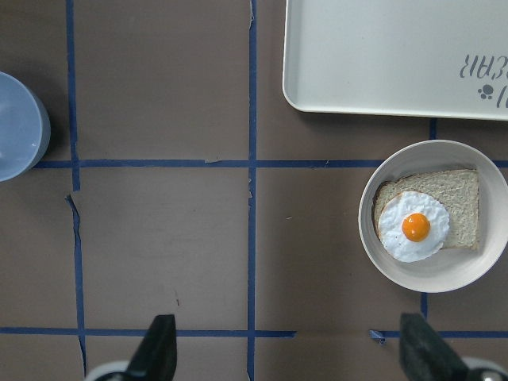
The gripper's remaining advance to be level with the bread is 32.0 cm.
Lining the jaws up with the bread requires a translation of 24.5 cm right and 2.8 cm up.
